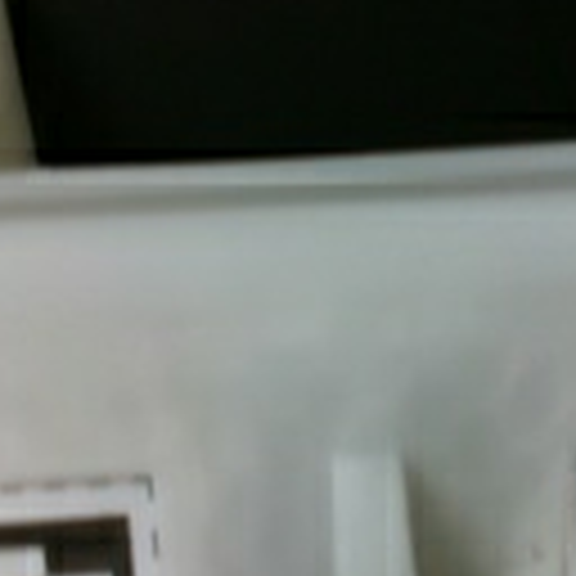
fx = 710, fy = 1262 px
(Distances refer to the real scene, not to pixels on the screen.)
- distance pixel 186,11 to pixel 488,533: 3.1 in
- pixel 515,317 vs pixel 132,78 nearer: Pixel 515,317
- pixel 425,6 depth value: 4.9 in
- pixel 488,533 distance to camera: 3.0 in
